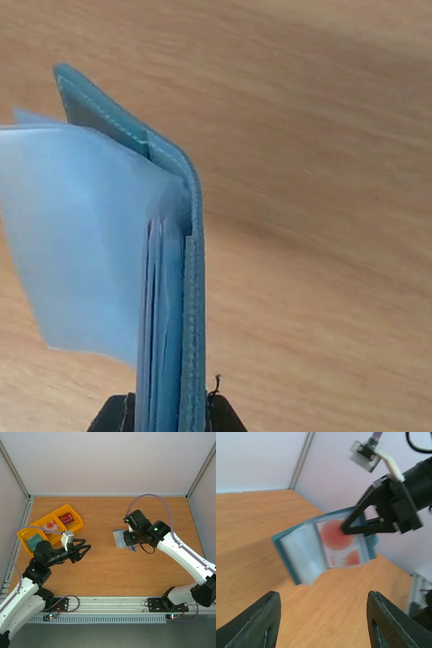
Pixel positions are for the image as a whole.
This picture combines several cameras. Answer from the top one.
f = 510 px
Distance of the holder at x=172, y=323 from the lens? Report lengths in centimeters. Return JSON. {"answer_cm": 7.5}
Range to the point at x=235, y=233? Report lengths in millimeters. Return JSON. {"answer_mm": 314}
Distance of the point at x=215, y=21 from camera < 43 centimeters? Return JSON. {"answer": true}
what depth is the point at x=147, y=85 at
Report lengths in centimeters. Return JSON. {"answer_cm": 32.6}
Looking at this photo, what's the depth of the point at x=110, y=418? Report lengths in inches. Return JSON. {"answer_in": 3.0}
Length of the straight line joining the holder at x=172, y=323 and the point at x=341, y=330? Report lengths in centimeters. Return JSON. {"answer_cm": 25.3}
